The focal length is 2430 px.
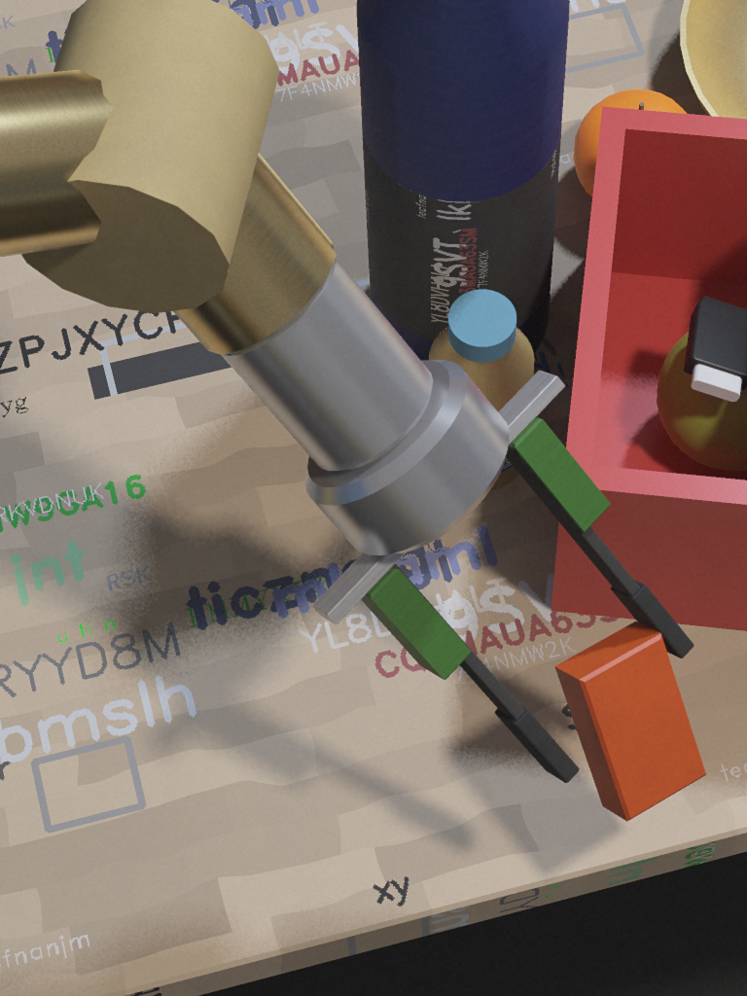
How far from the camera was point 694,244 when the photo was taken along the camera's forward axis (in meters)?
1.180

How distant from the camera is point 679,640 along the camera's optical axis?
0.963 m

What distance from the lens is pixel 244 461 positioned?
1.167 metres

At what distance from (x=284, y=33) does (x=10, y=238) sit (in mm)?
537

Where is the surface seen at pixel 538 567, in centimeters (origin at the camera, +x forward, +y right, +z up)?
(113.6, 7.7, -3.3)

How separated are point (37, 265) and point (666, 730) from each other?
319mm

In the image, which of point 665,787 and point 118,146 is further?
point 665,787

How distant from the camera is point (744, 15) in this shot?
1.269 m

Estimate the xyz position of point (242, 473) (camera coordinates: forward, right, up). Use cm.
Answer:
(116.4, -6.3, 1.2)

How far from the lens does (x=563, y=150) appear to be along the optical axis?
4.101 ft

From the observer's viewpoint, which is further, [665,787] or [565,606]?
[565,606]

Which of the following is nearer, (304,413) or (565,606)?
(304,413)

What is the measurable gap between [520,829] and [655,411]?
223 mm

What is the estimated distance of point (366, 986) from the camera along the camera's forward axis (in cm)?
175.4

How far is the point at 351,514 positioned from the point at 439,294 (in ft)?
0.848

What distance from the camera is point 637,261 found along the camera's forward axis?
3.931ft

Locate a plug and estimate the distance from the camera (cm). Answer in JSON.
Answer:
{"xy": [717, 349], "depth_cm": 108.0}

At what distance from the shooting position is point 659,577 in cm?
108.1
